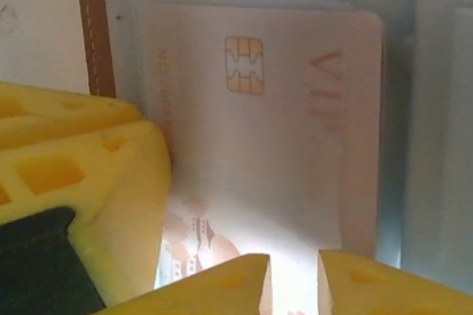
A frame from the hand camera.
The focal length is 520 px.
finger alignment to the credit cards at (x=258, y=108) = 0.7 centimetres left and 2.4 centimetres up
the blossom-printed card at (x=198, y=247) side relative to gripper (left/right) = left
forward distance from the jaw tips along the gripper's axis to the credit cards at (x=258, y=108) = 2.0 centimetres
